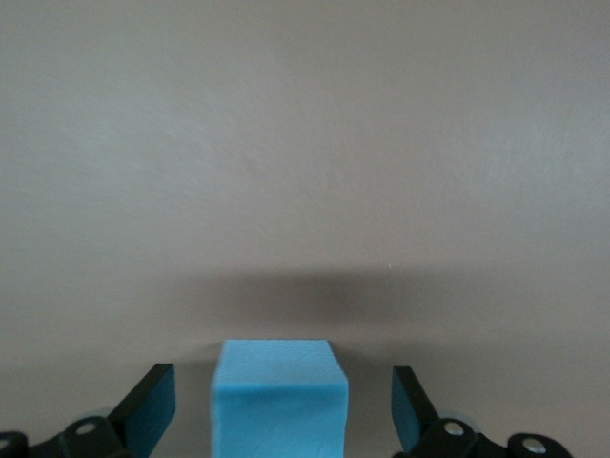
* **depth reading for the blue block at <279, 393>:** 14.3 cm
